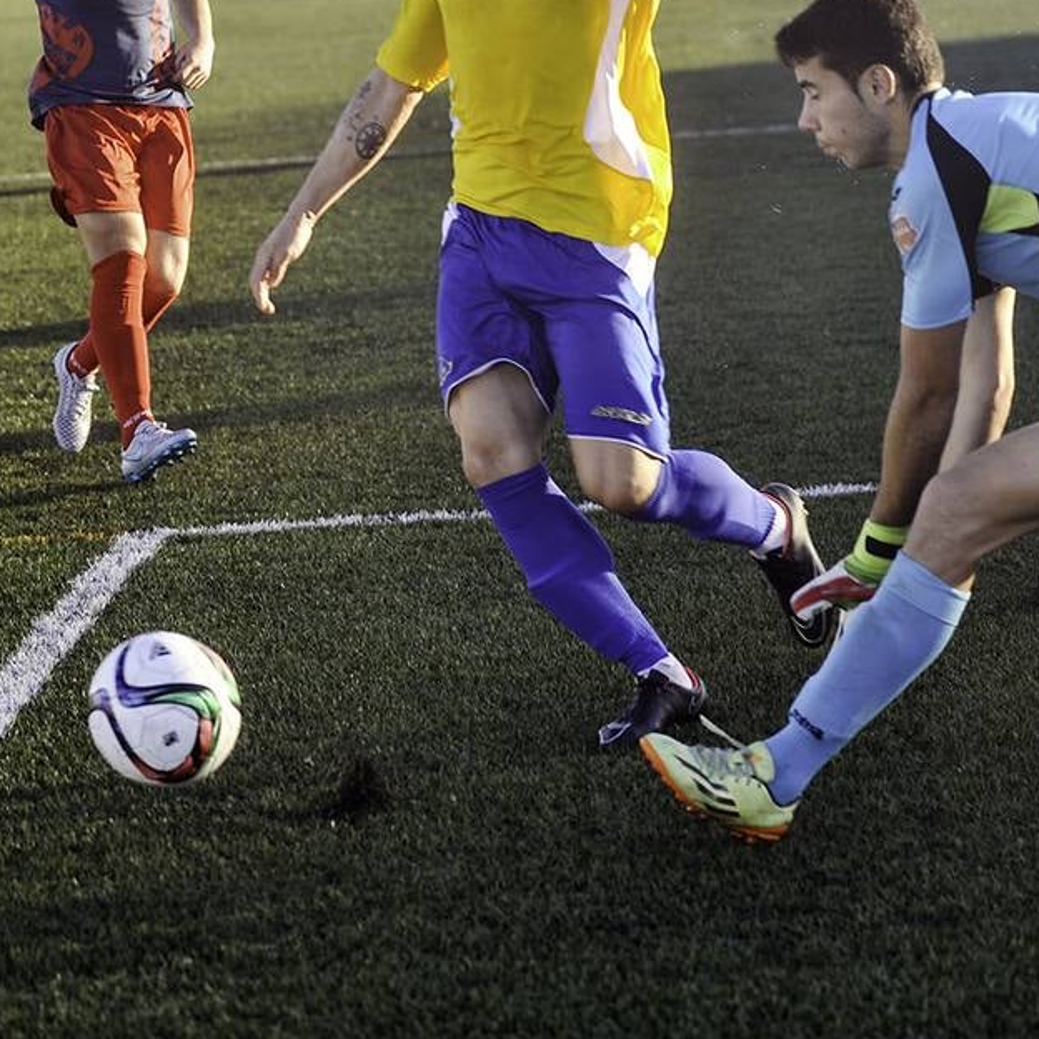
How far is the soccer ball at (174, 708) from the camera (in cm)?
434.4
